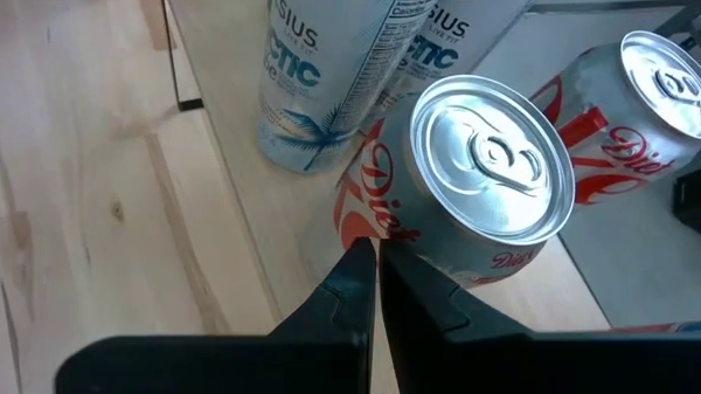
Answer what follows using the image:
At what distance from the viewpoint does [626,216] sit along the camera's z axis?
1.73 meters

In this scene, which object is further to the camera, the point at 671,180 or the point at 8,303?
the point at 671,180

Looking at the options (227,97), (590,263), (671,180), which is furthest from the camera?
(671,180)

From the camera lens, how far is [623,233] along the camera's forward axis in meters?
1.69

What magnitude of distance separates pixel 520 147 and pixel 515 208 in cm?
2.0

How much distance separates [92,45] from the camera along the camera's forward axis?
37.0 centimetres

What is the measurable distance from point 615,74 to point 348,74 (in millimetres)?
106

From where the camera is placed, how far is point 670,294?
5.343ft

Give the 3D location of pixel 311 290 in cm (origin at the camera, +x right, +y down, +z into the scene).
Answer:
(-2.0, 4.9, 19.9)

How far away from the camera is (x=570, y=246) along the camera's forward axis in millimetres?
1571

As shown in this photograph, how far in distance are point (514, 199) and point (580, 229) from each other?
1782mm

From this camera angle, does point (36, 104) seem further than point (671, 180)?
No

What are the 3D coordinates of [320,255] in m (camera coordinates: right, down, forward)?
(-0.016, 0.032, 0.207)

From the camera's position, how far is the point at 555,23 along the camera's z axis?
2.16 metres

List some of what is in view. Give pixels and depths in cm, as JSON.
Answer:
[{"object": "silver-and-red Diet cola can", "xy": [473, 191], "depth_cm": 10.3}]

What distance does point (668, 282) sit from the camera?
1653 millimetres

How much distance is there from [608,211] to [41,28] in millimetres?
2001

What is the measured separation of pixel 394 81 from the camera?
0.20 meters
